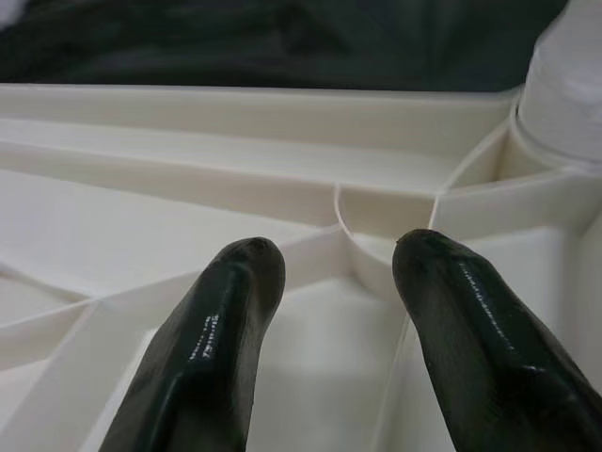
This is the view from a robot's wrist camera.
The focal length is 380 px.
Q: Judging from the image, how far is point 276,220 from point 544,228?
1. 6.1 cm 2. 10.6 cm 3. 18.4 cm
A: 2.
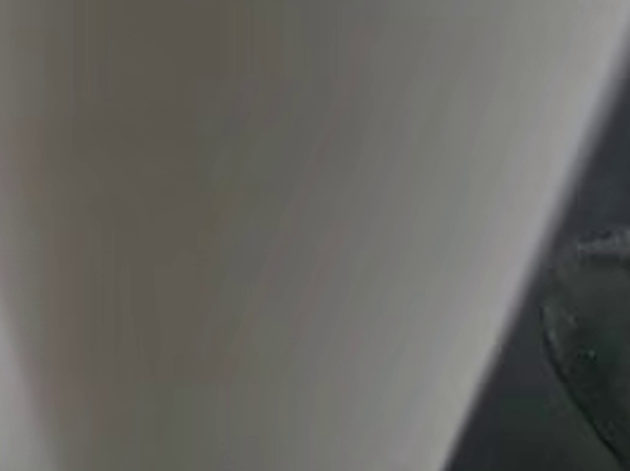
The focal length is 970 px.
Q: Judging from the image, how far is point 569,377 from point 17,170?
1. 6.7 cm 2. 13.6 cm 3. 3.3 cm 4. 27.7 cm
A: 1.
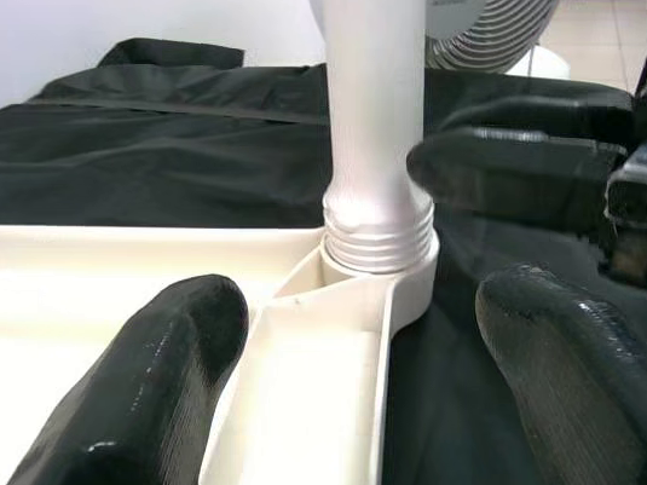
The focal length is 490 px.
Q: Judging from the image, how far is point 283,283 from point 532,39?
1. 28.2 cm 2. 46.1 cm
A: 2.
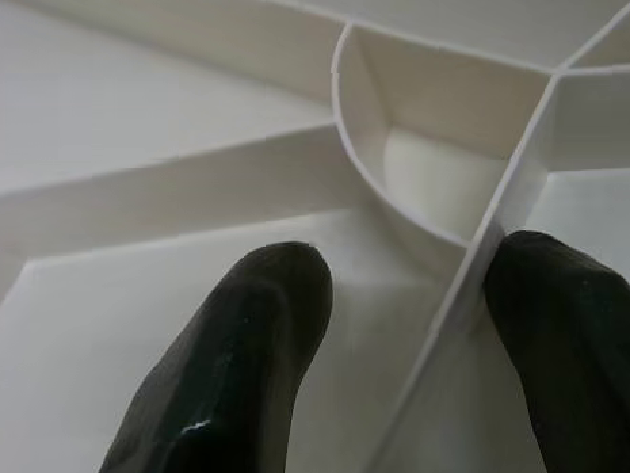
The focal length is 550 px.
Q: Judging from the image, how far is point 375,53 from point 389,283?
1. 2.8 cm 2. 4.8 cm 3. 8.3 cm 4. 14.2 cm
A: 2.
